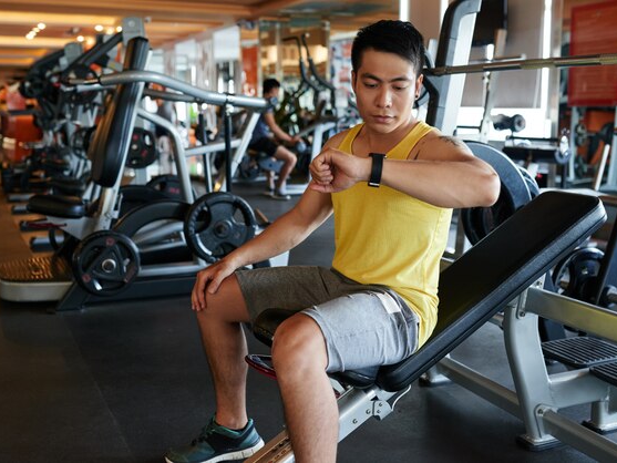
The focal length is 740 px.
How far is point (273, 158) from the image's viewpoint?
7.94 meters

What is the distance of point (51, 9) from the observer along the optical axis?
1104 centimetres

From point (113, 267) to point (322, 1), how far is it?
7637 mm

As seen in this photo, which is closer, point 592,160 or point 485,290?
point 485,290

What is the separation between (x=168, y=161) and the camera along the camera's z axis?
11.2 m

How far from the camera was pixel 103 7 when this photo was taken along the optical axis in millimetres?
10917

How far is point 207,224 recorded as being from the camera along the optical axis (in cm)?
338

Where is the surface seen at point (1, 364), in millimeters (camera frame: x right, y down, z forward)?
(-1130, 492, 2756)

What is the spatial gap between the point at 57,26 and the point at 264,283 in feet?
42.5

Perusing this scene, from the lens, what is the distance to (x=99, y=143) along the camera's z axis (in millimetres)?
3494

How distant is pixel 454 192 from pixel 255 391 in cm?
129

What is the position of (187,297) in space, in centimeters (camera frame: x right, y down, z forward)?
(-61, 33, 373)

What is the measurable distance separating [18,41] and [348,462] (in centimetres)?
1635

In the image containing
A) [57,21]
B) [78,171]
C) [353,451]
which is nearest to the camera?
[353,451]

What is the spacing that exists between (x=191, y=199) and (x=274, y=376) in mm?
2365

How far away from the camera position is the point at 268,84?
23.0 feet

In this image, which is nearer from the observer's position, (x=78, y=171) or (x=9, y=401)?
(x=9, y=401)

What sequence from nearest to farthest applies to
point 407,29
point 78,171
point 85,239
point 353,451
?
point 407,29 → point 353,451 → point 85,239 → point 78,171

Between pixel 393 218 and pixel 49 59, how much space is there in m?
6.16

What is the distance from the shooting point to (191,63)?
15980mm

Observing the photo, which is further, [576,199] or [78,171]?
[78,171]

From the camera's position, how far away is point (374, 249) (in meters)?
1.56

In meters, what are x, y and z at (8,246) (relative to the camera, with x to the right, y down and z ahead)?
(-2.06, 0.10, 5.13)
